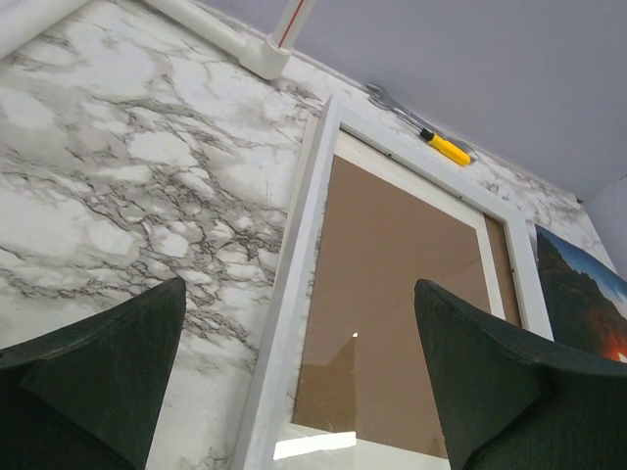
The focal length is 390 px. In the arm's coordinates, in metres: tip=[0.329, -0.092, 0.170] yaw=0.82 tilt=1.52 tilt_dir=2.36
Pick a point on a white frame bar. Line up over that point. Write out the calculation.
White frame bar: at (265, 411)
Where the gripper would land: (192, 386)
Error right in the picture: about 0.053 m
Error up in the picture: about -0.011 m
Picture right, in the arm's axes = (cos(yaw), sin(yaw)) = (cos(0.82), sin(0.82)) = (0.682, 0.731)
Picture up, in the arm's axes = (-sin(yaw), cos(yaw)) = (-0.731, 0.682)
Move = error right * picture right + error up * picture up = 0.053 * (0.682, 0.731) + (-0.011) * (-0.731, 0.682) = (0.044, 0.031) m
Target = tip + move = (0.329, -0.092) + (0.044, 0.031) = (0.373, -0.061) m
Length of the move = sqrt(0.044^2 + 0.031^2) = 0.054 m
Lined up to begin with (within 0.02 m)? 0.054 >= 0.02, so no
